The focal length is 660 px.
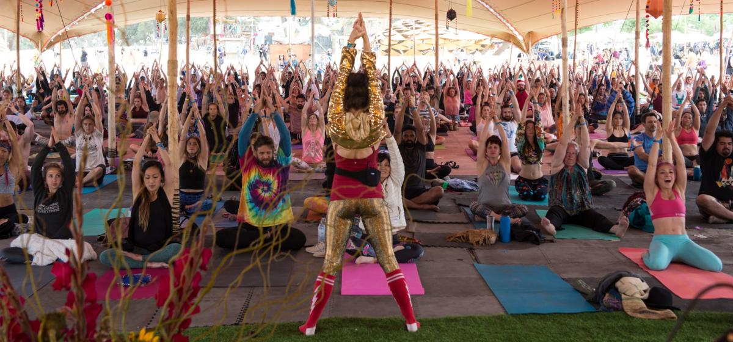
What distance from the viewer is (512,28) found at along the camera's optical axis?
23.2 meters

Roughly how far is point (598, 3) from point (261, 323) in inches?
835

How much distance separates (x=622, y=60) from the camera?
1224 inches

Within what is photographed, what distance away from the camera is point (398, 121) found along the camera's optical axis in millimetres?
7402

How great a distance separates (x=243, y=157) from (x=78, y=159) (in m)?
3.89

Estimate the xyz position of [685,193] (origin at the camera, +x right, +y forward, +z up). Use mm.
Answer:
(3677, 7625, -264)

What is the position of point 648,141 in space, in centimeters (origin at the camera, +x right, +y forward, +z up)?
(356, 836, 37)

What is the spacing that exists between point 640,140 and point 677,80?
539cm

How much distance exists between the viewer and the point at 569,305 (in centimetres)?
412

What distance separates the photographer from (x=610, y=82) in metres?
17.9

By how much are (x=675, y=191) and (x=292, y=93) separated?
8.84 metres

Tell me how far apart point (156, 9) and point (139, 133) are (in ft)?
37.1

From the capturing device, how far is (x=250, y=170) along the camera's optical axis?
205 inches

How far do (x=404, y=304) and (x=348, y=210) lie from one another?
0.61 m

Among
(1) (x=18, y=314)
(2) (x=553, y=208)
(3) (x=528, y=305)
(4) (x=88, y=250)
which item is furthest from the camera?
(2) (x=553, y=208)

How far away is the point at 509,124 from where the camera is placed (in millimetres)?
8906

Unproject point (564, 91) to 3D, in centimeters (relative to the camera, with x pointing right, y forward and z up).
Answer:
(249, 832, 99)

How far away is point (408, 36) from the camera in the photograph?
34531mm

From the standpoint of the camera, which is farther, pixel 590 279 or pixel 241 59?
pixel 241 59

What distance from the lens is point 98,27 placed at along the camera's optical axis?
70.2 ft

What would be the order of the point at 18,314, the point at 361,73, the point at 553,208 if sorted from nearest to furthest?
1. the point at 18,314
2. the point at 361,73
3. the point at 553,208

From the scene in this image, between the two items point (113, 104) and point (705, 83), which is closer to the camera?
point (113, 104)
